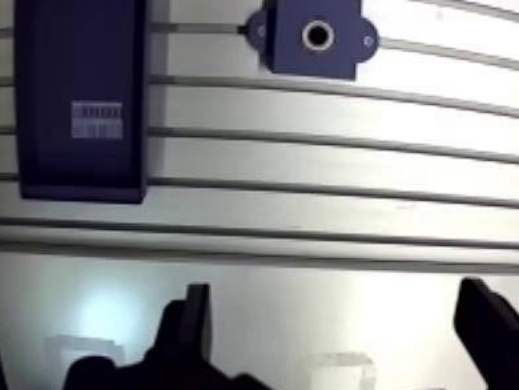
Can the hand, opened 2 centimetres, get around the small pale label located at x=96, y=117? Reply YES or NO.
NO
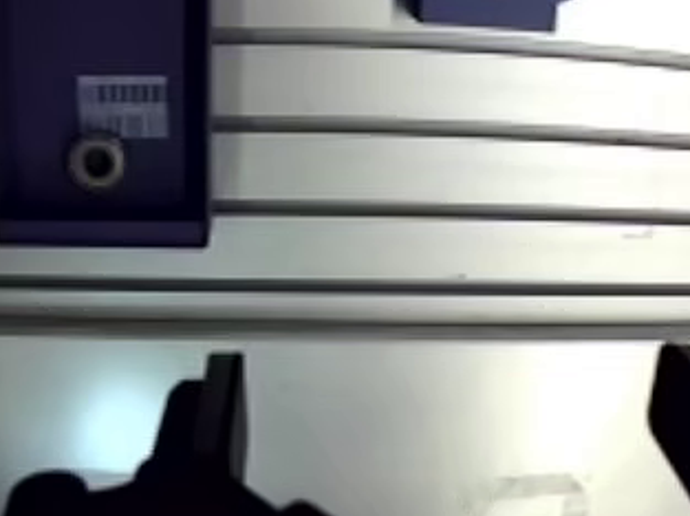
Can the hand, opened 2 centimetres, get around the small white label located at x=126, y=98? Reply YES or NO.
NO
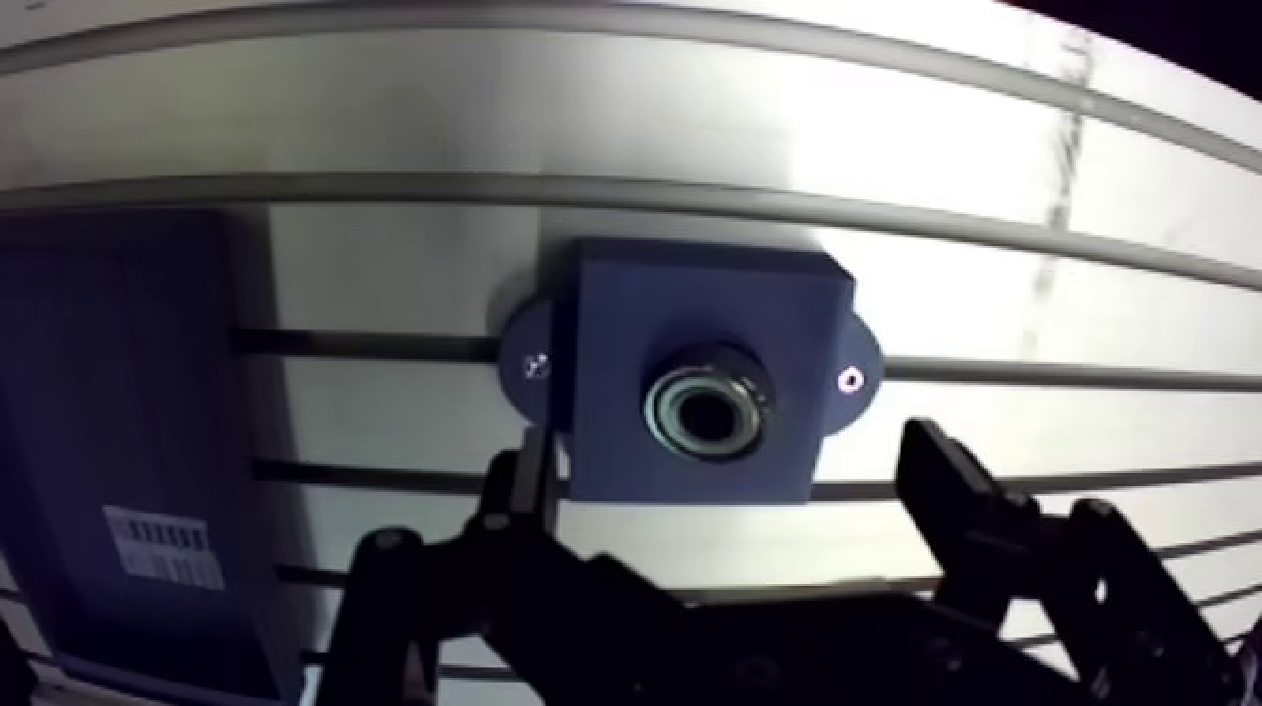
Can the hand, opened 5 centimetres, get around the blue housing located at x=620, y=320? Reply YES or NO.
NO
